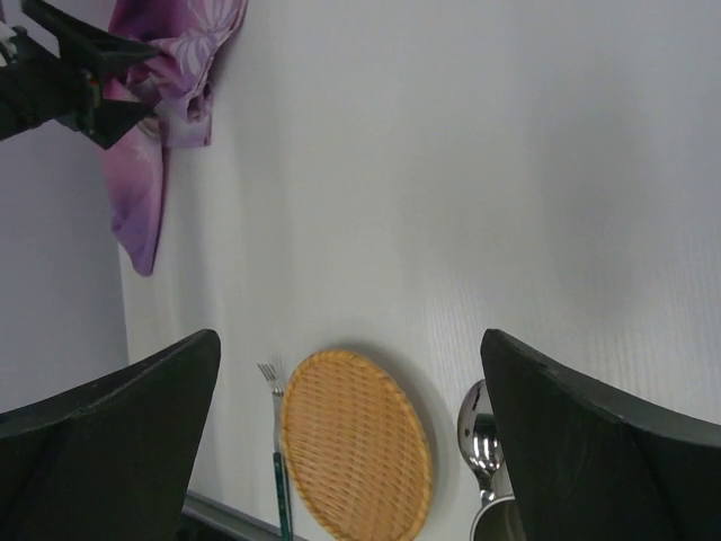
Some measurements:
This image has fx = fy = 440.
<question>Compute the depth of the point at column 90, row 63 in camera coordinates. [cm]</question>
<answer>43.2 cm</answer>
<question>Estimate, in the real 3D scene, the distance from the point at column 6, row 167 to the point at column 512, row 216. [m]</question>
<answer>0.799 m</answer>
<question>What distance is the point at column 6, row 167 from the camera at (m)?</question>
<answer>0.705 m</answer>
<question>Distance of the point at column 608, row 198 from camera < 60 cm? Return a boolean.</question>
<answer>True</answer>
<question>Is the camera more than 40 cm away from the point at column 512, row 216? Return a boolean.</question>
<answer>False</answer>
